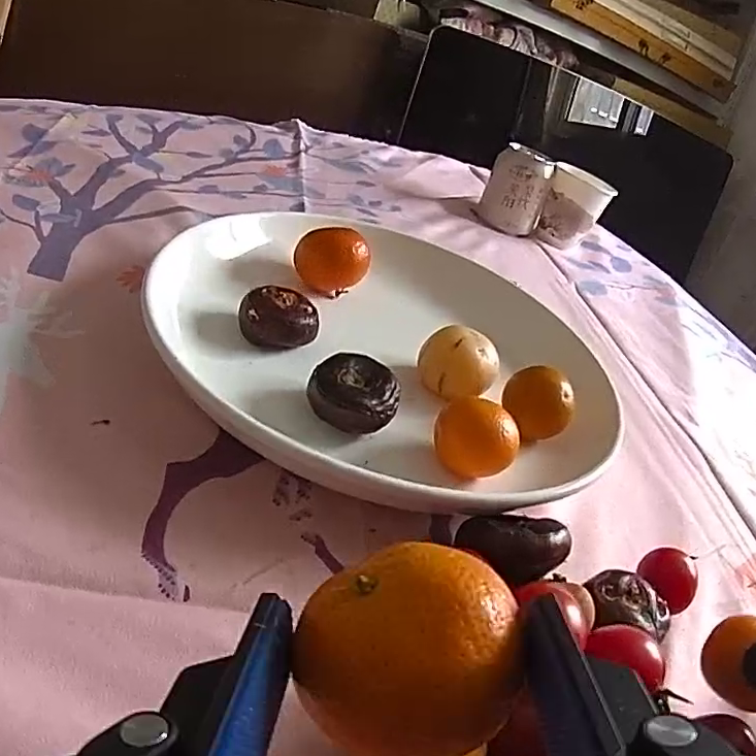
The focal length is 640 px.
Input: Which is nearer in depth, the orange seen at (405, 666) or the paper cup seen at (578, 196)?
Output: The orange is closer.
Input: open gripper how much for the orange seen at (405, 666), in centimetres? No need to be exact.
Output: The orange seen at (405, 666): about 4 cm.
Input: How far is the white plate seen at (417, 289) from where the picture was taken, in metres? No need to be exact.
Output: Close to 0.42 m.
